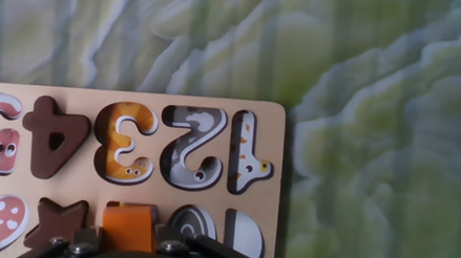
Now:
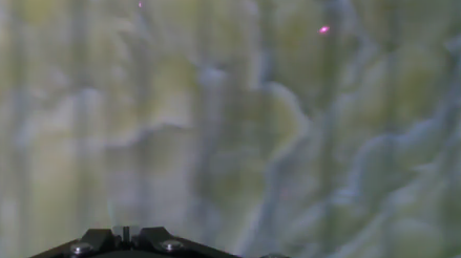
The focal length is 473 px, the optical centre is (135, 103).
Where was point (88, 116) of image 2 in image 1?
out of view
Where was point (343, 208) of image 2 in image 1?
out of view
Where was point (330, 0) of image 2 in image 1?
out of view
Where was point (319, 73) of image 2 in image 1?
out of view
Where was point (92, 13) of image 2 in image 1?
out of view
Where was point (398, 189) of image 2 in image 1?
out of view
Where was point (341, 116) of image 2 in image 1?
out of view
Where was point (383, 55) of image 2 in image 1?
out of view
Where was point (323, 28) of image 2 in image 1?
out of view
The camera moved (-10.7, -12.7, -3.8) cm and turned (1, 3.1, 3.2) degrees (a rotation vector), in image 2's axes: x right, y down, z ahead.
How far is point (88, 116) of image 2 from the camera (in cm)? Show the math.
Same point in image 1: out of view, so can't triangulate
Estimated depth ~ 31.0 cm
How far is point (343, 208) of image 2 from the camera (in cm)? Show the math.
Same point in image 1: out of view, so can't triangulate
Estimated depth ~ 31.2 cm
